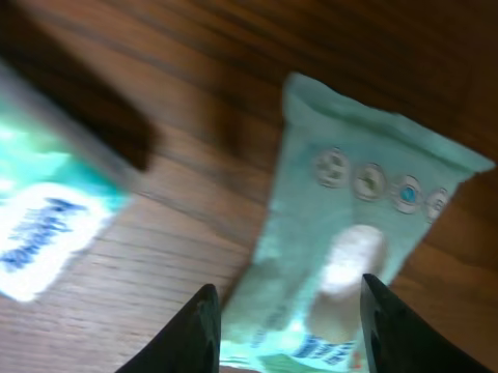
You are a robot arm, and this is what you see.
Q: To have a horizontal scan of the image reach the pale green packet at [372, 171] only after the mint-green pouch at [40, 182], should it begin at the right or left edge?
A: left
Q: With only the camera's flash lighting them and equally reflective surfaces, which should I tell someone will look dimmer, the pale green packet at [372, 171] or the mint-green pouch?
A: the pale green packet
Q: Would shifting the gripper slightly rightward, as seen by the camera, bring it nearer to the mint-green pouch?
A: no
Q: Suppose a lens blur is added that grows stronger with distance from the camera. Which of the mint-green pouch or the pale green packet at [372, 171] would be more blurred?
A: the pale green packet
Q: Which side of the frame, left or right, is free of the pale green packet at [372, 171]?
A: left
